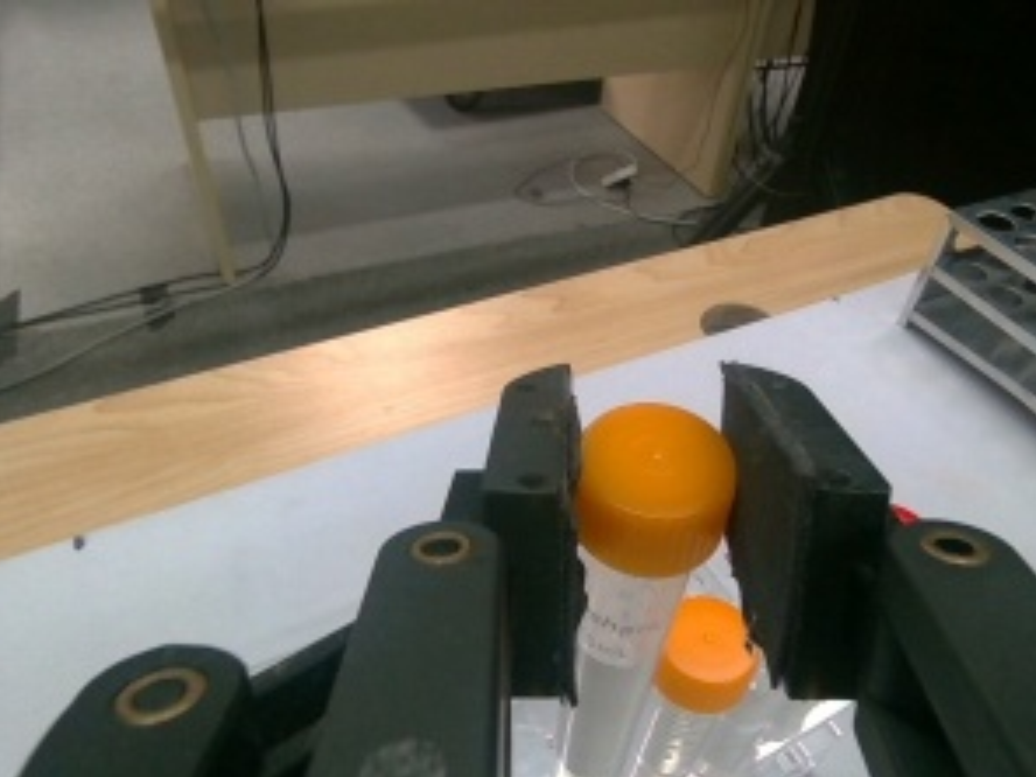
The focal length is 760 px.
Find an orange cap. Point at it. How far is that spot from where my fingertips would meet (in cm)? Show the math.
Where the fingertips would meet: at (637, 433), depth ≈ 11.2 cm
Orange cap: at (656, 491), depth ≈ 9.6 cm
Forward = object depth − fingertip depth = 9.6 − 11.2 = -1.6 cm
Right of the fingertips ≈ 0.1 cm
Down from the fingertips ≈ 0.7 cm
Straight-line distance = √(forward² + right² + down²) = √((-1.6)² + 0.1² + 0.7²) = 1.7 cm
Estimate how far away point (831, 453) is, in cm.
8.4
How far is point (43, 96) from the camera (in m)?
2.047
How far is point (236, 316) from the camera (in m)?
1.463
